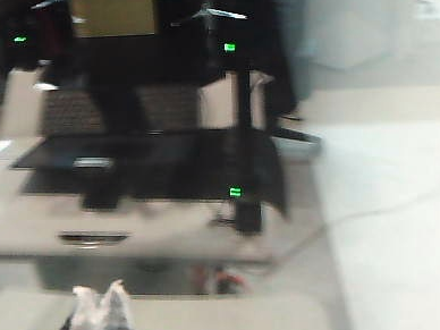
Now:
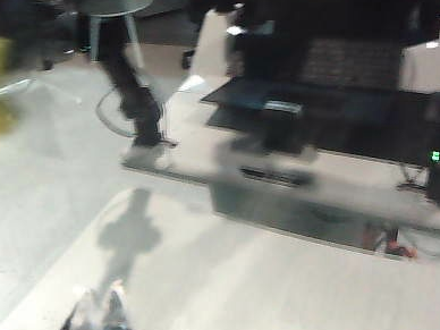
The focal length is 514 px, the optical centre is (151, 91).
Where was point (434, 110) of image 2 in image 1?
[229, 145]
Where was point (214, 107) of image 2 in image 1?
[26, 172]
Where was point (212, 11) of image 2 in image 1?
[16, 70]
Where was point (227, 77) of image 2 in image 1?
[38, 137]
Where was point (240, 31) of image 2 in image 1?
[48, 87]
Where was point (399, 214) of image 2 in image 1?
[214, 253]
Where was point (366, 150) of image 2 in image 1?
[178, 192]
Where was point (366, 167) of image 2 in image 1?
[180, 209]
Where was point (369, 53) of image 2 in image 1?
[170, 97]
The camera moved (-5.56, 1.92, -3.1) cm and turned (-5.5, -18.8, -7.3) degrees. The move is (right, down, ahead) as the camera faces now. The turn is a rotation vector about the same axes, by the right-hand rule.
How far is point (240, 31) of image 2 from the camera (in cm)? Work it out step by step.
In image 1: (48, 87)
Lens distortion: small
Corrected for the turn = (48, 87) rotated by (5.5, 18.8, 7.3) degrees = (222, 35)
Shift in x = 222 − 240 = -18 px
Pixels from centre = 222 − 151 = 71 px
Depth = (focal length × move right − pixels from centre × move ahead) ÷ shift = (514 × (-5.56) − 71 × (-3.1)) ÷ (-18) = (-2857.84 − (-220.1)) ÷ (-18) = -2637.74 ÷ (-18) = 146.5 cm
